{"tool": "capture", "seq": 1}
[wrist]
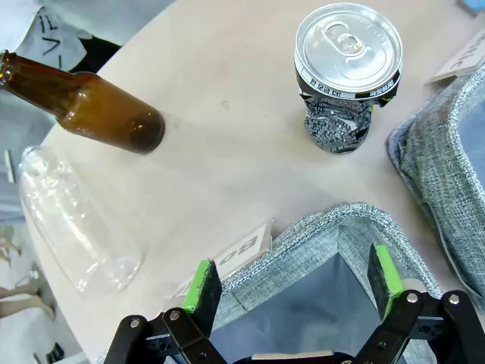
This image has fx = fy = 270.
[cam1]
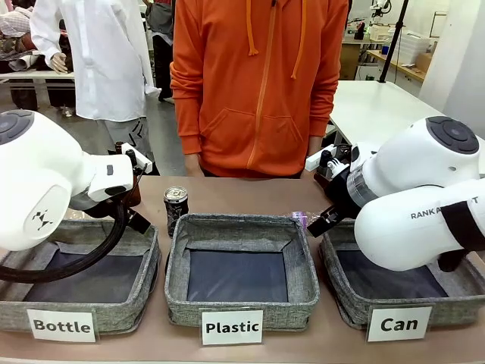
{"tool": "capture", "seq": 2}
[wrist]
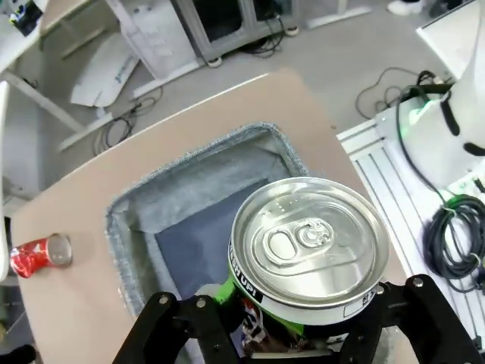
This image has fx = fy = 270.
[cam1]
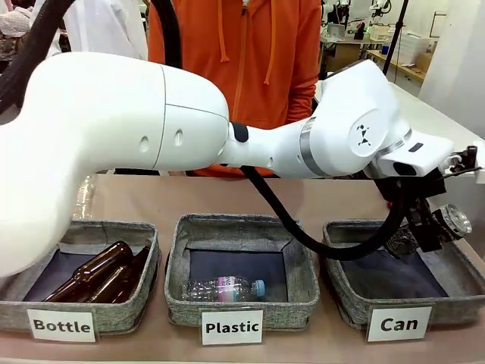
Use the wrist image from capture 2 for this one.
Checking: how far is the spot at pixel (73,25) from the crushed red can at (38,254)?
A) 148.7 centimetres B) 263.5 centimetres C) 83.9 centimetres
B
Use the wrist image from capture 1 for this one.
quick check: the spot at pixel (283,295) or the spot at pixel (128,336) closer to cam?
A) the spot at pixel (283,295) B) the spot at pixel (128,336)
B
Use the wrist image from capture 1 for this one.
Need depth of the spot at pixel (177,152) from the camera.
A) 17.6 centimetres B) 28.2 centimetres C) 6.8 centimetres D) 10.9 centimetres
B
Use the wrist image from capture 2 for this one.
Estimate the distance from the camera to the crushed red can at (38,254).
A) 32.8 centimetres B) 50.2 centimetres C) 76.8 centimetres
A
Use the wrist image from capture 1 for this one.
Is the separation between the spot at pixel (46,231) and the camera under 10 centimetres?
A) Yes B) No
B
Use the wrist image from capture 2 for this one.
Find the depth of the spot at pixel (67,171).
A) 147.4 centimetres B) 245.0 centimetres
A
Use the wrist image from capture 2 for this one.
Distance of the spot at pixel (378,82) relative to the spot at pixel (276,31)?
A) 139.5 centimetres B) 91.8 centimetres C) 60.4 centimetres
C
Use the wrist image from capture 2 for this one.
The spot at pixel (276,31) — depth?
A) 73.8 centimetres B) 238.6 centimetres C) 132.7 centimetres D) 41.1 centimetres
C
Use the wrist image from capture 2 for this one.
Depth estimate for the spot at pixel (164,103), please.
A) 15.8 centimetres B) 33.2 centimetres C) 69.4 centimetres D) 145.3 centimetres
D
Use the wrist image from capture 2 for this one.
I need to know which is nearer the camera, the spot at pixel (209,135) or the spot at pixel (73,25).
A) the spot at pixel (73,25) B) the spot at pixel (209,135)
B
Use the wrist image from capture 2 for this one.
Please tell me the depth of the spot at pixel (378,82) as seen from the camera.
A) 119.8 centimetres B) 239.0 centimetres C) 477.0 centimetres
A
